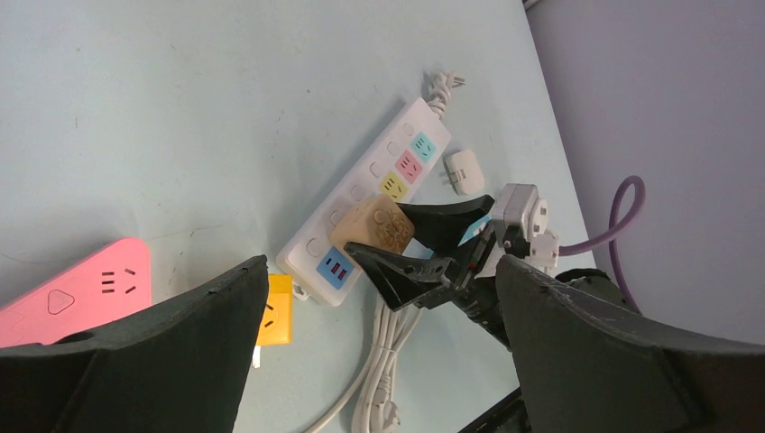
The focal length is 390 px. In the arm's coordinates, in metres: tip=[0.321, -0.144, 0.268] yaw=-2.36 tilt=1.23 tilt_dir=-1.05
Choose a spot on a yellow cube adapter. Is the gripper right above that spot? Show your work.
Yellow cube adapter: at (274, 334)
Going straight down, the gripper lands at: (216, 302)
Gap right in the picture ≈ 0.036 m
Gap up in the picture ≈ -0.029 m
Picture right, in the arm's axes = (cos(yaw), sin(yaw)) = (cos(-2.36), sin(-2.36)) = (-0.710, -0.704)
Picture up, in the arm's axes = (-sin(yaw), cos(yaw)) = (0.704, -0.710)
Move = gap right · picture right + gap up · picture up = 0.036 · (-0.710, -0.704) + (-0.029) · (0.704, -0.710) = (-0.046, -0.005) m
Target = tip + move = (0.321, -0.144) + (-0.046, -0.005) = (0.275, -0.149) m
Length of the move = √((-0.046)² + (-0.005)²) = 0.046 m
Lined up (within 0.02 m)? 0.046 ≥ 0.02, so no
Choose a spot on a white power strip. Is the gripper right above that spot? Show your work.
White power strip: at (389, 171)
Going straight down, the gripper lands at: (216, 302)
Gap right in the picture ≈ 0.174 m
Gap up in the picture ≈ 0.158 m
Picture right, in the arm's axes = (cos(yaw), sin(yaw)) = (cos(-2.36), sin(-2.36)) = (-0.710, -0.704)
Picture up, in the arm's axes = (-sin(yaw), cos(yaw)) = (0.704, -0.710)
Move = gap right · picture right + gap up · picture up = 0.174 · (-0.710, -0.704) + 0.158 · (0.704, -0.710) = (-0.012, -0.235) m
Target = tip + move = (0.321, -0.144) + (-0.012, -0.235) = (0.309, -0.379) m
Length of the move = √((-0.012)² + (-0.235)²) = 0.235 m
Lined up (within 0.02 m)? 0.235 ≥ 0.02, so no
